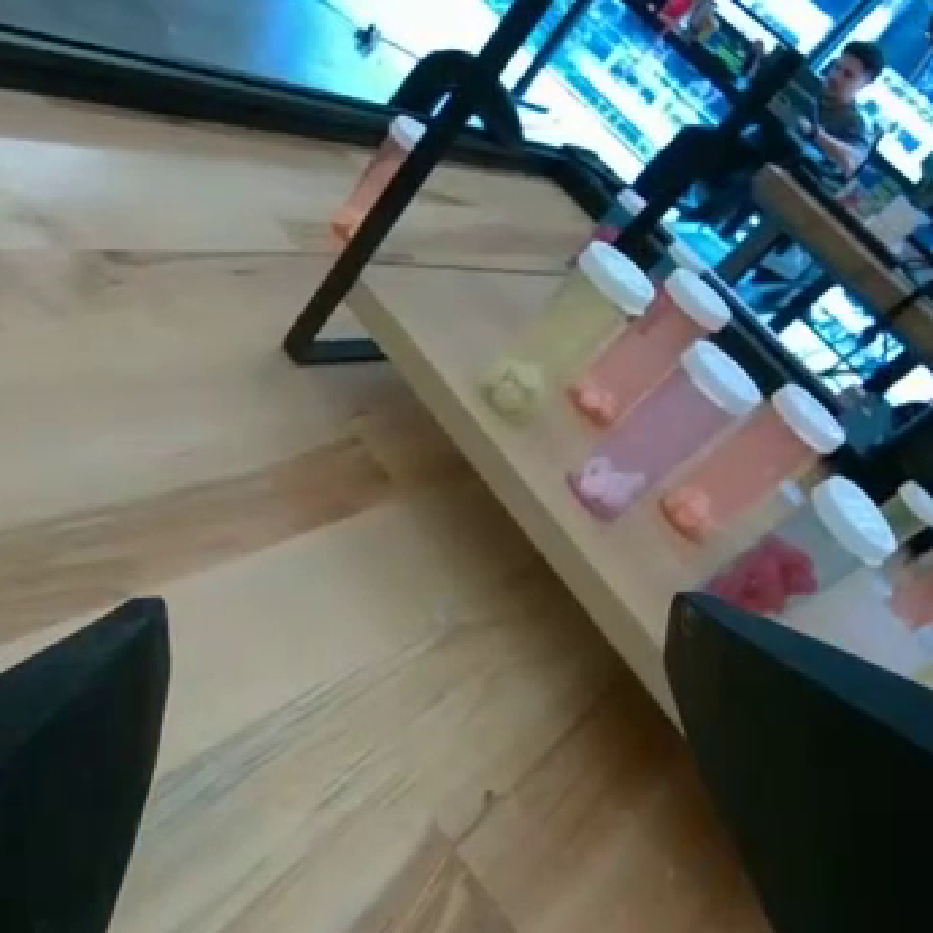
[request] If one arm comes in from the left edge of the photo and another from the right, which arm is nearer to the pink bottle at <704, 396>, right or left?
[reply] right
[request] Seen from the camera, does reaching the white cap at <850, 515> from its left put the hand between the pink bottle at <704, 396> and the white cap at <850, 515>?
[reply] yes
